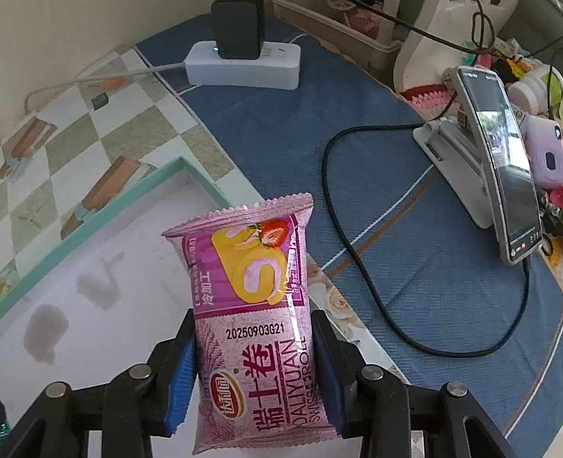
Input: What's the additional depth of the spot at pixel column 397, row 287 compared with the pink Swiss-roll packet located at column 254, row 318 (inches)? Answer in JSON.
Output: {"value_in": 3.9}
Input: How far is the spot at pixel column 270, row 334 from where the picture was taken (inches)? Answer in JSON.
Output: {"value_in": 3.5}
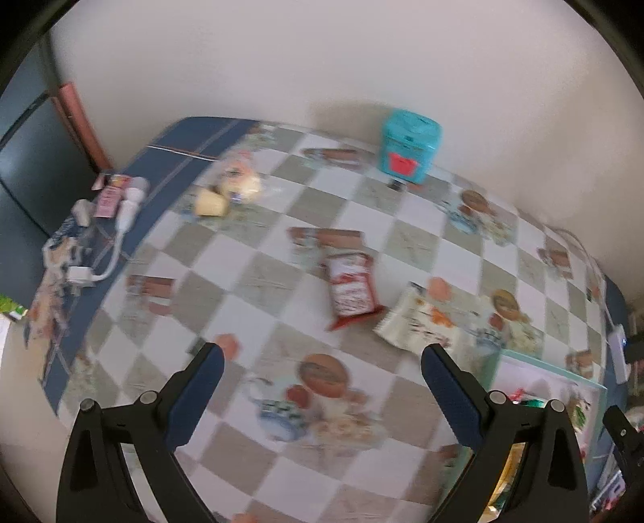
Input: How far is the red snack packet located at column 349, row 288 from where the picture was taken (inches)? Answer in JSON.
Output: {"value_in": 9.4}
